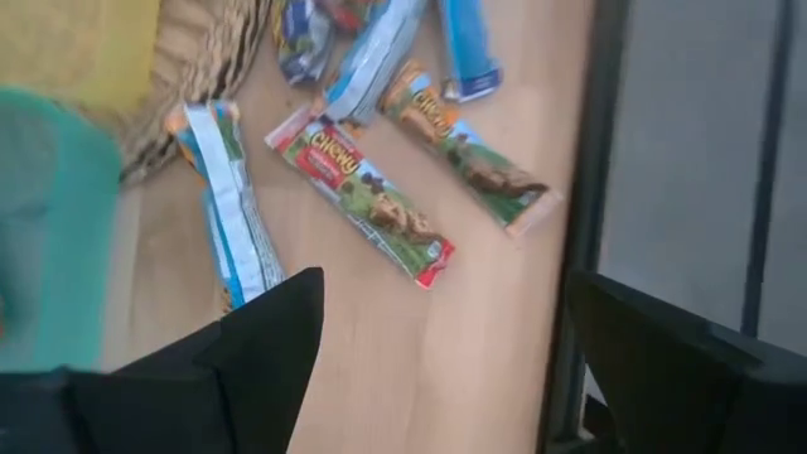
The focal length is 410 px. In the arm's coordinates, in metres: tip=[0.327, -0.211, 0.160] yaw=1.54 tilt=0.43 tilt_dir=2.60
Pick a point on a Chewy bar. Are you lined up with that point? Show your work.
Chewy bar: at (315, 145)
Going straight down, the gripper lands at: (362, 257)
Error right in the picture ≈ -0.032 m
Error up in the picture ≈ 0.070 m
Picture right, in the arm's axes = (cos(yaw), sin(yaw)) = (cos(1.54), sin(1.54)) = (0.031, 1.000)
Picture up, in the arm's axes = (-sin(yaw), cos(yaw)) = (-1.000, 0.031)
Move = error right × picture right + error up × picture up = -0.032 × (0.031, 1.000) + 0.070 × (-1.000, 0.031) = (-0.071, -0.030) m
New position = tip + move = (0.327, -0.211) + (-0.071, -0.030) = (0.256, -0.241) m
Distance to move = √((-0.071)² + (-0.030)²) = 0.077 m
Lined up (within 0.02 m)? 0.077 ≥ 0.02, so no
